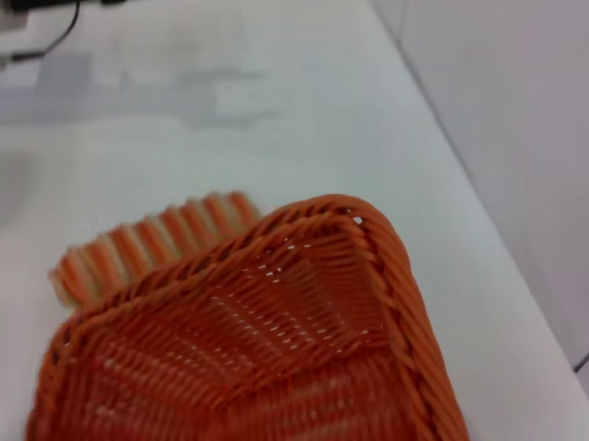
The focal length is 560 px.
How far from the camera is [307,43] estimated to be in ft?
2.022

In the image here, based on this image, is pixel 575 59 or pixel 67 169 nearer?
pixel 575 59

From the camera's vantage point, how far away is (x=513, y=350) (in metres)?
0.376

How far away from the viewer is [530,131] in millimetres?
373

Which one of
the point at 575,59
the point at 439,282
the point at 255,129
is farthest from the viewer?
the point at 255,129

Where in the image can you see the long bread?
(148, 243)

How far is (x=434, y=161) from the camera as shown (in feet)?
1.629

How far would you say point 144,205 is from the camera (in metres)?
0.453

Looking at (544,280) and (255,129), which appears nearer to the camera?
(544,280)

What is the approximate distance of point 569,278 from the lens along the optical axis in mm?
357

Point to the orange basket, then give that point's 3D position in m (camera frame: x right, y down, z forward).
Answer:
(249, 359), at (-0.032, 0.087, 0.351)

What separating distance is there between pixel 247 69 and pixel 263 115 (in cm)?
7.7

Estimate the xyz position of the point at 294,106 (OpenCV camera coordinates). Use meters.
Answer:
(-0.006, -0.113, 0.544)

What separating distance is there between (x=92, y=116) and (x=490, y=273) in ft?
1.239

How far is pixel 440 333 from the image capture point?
0.384 m

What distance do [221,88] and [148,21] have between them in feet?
0.501

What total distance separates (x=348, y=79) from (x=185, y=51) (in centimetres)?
17.7

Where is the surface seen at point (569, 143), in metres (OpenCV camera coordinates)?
(0.160, -0.047, 0.336)

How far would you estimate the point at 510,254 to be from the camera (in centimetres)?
42.2
